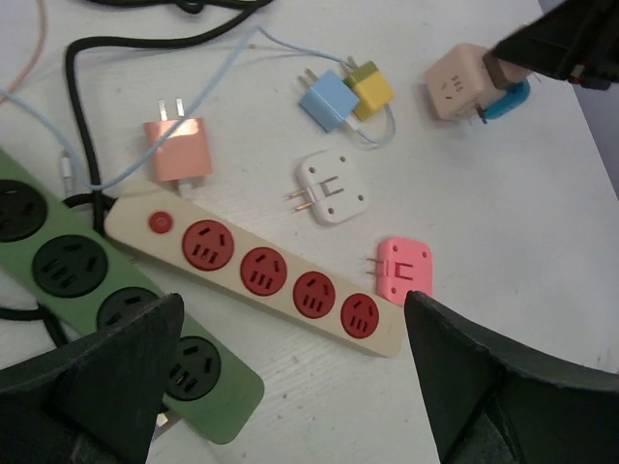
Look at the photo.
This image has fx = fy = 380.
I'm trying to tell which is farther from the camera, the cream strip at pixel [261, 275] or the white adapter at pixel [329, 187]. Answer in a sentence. Comparing how far the cream strip at pixel [261, 275] and the white adapter at pixel [329, 187] are from the camera, the farther is the white adapter.
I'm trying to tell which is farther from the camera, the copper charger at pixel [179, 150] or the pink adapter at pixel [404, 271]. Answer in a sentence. Comparing how far the copper charger at pixel [179, 150] and the pink adapter at pixel [404, 271] are from the camera, the farther is the pink adapter.
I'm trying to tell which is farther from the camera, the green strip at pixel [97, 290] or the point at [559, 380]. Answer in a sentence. Comparing how far the green strip at pixel [97, 290] and the point at [559, 380] are from the camera, the farther is the green strip at pixel [97, 290].
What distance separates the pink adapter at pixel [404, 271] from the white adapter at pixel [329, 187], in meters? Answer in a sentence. distance from the pink adapter at pixel [404, 271] to the white adapter at pixel [329, 187] is roughly 0.107 m
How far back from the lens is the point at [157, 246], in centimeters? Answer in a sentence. The estimated depth of the point at [157, 246] from the camera is 24.9 cm.
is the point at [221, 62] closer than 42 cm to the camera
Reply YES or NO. YES.
